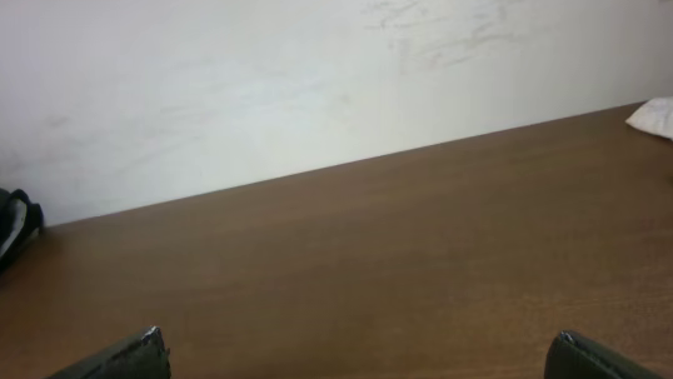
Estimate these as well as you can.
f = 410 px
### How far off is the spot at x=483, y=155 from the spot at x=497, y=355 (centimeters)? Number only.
32.5

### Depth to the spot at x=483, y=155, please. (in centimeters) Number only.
54.3

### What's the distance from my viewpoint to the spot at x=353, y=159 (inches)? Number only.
25.5

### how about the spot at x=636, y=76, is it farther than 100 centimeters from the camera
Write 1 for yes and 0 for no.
0

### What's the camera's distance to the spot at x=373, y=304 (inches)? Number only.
14.0

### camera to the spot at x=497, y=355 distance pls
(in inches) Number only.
10.9

